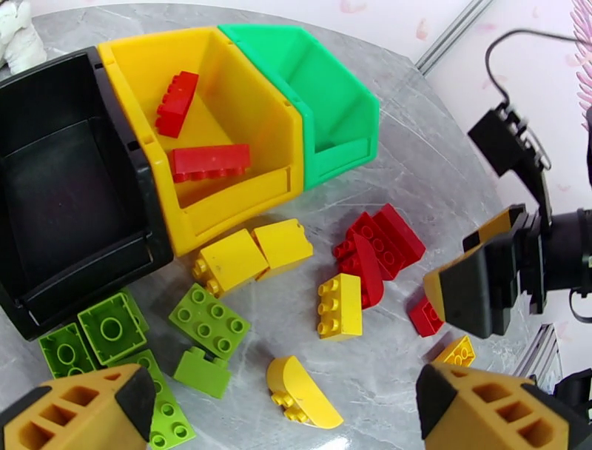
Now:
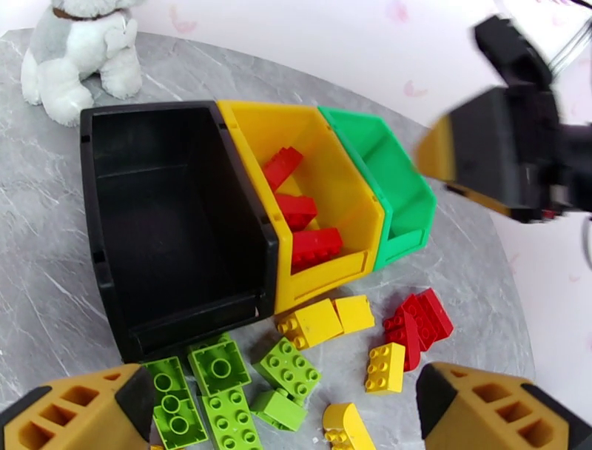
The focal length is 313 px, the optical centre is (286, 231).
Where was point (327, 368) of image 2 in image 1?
[264, 314]
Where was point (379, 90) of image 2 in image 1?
[311, 11]
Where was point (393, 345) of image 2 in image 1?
[342, 276]
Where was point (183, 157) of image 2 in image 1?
[80, 112]
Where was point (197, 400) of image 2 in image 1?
hidden
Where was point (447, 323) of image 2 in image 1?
[416, 244]
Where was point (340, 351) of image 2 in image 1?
[279, 291]
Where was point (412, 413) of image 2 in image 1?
[388, 357]
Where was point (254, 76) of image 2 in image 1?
[166, 21]
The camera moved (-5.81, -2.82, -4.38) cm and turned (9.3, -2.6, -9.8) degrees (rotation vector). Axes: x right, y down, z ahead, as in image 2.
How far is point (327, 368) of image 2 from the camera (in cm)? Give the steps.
Same point in image 1: (264, 314)
Lens distortion: too large to triangulate
Depth ~ 26.3 cm
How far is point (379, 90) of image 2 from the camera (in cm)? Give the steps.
Same point in image 1: (311, 11)
Lens distortion: too large to triangulate
Depth ~ 57.7 cm
